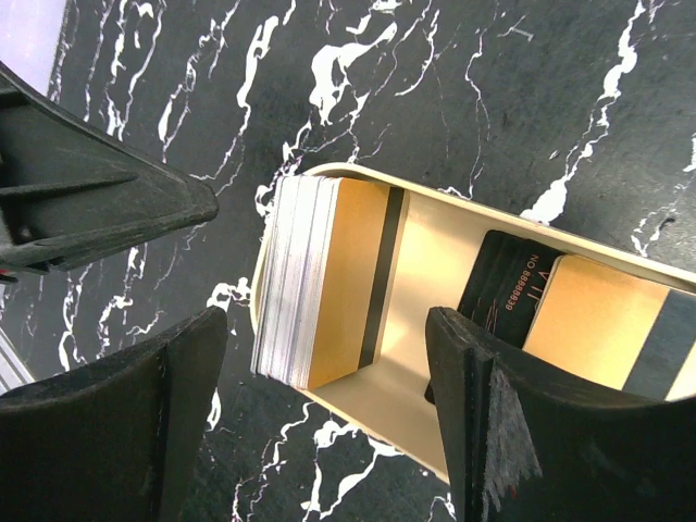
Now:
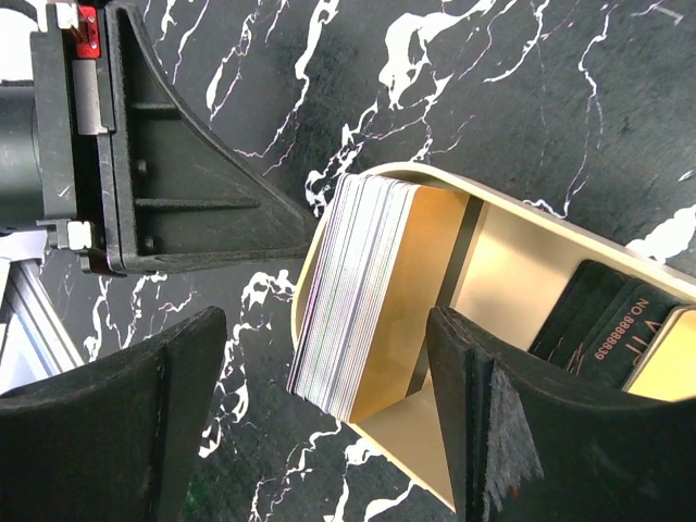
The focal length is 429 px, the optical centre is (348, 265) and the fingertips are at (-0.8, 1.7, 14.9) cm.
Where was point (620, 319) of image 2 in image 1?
[520, 274]
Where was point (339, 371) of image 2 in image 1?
[295, 343]
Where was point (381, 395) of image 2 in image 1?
[335, 365]
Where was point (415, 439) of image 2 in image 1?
[376, 407]
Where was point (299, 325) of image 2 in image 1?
[258, 316]
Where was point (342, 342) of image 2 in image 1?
[295, 318]
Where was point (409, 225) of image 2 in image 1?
[338, 211]
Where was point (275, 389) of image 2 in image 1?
[245, 390]
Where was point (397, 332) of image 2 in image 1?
[343, 309]
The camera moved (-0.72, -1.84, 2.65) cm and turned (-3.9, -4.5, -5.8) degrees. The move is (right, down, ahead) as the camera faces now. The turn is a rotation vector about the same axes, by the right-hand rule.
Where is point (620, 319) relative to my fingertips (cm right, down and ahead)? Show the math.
Match in image 1: (520, 274)
Lens distortion: small
With the camera's turn undone = (520, 274) rotated by (3.9, 4.5, 5.8) degrees = (560, 264)
Shift in x = 560 - 620 = -60 px
Pixels from centre = 560 - 348 = 212 px
Depth = (focal length * move right - pixels from centre * move ahead) / shift = (429 * (-0.72) - 212 * 2.65) / (-60) = (-308.88 - 561.8) / (-60) = -870.68 / (-60) = 14.5 cm
Right of the camera = (x - centre x) * depth / focal length = (620 - 348) * 14.5 / 429 = 9.2 cm
Down from the camera = (y - centre y) * depth / focal length = (319 - 265) * 14.5 / 429 = 1.8 cm
From the fingertips = (right, down, depth) - fingertips = (9.2, 1.8, 14.5) - (-0.8, 1.7, 14.9) = (10.0, 0.1, -0.4) cm
If I closed now, would that point be between the fingertips? no
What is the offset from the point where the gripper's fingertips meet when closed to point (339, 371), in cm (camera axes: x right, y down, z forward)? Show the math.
Match in image 1: (295, 343)
Lens distortion: small
With the camera's turn undone = (295, 343) rotated by (3.9, 4.5, 5.8) degrees = (323, 309)
Shift in y = 309 - 371 = -62 px
Pixels from centre = 309 - 265 = 44 px
Depth = (focal length * move down - pixels from centre * move ahead) / shift = (429 * (-1.84) - 44 * 2.65) / (-62) = (-789.36 - 116.6) / (-62) = -905.96 / (-62) = 14.6 cm
Right of the camera = (x - centre x) * depth / focal length = (339 - 348) * 14.6 / 429 = -0.3 cm
Down from the camera = (y - centre y) * depth / focal length = (371 - 265) * 14.6 / 429 = 3.6 cm
From the fingertips = (right, down, depth) - fingertips = (-0.3, 3.6, 14.6) - (-0.8, 1.7, 14.9) = (0.5, 1.9, -0.3) cm
If I closed now, would that point be between the fingertips? yes
